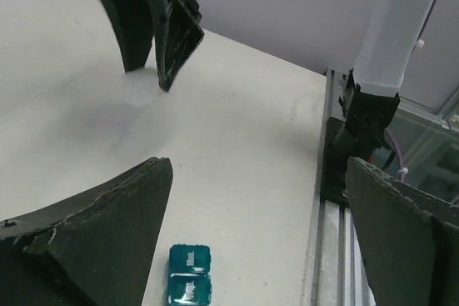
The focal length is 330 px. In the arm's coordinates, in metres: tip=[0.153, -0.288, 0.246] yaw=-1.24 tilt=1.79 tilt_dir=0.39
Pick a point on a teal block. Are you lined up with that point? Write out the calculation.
Teal block: pixel (188, 278)
Where the gripper would land if lowered vertically: below the picture
Offset right in the picture ~ -0.014 m
Offset up in the picture ~ 0.045 m
Picture right, in the arm's axes = (cos(yaw), sin(yaw)) = (cos(-1.24), sin(-1.24)) = (0.325, -0.946)
Picture up, in the arm's axes = (-sin(yaw), cos(yaw)) = (0.946, 0.325)
Move = offset right * picture right + offset up * picture up = -0.014 * (0.325, -0.946) + 0.045 * (0.946, 0.325) = (0.038, 0.028) m
Target = tip + move = (0.153, -0.288) + (0.038, 0.028) = (0.191, -0.260) m
Distance to move = sqrt(0.038**2 + 0.028**2) = 0.047 m
Lined up (within 0.02 m)? 0.047 >= 0.02, so no
